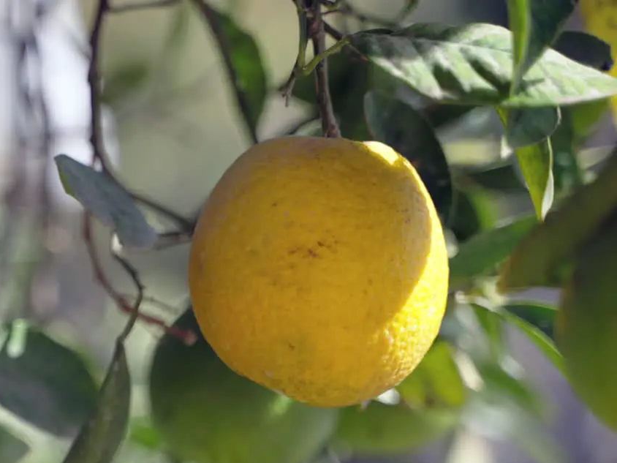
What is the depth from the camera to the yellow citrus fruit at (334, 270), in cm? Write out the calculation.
Opposite edges: (317, 136), (317, 407)
Real span across the view: about 7.1 cm
Span in pixels = 407 - 136 = 271 px
Focal length: about 3380 px
Distance = focal length * real span / span in pixels = 3380 * 7.1 / 271 = 88.6 cm
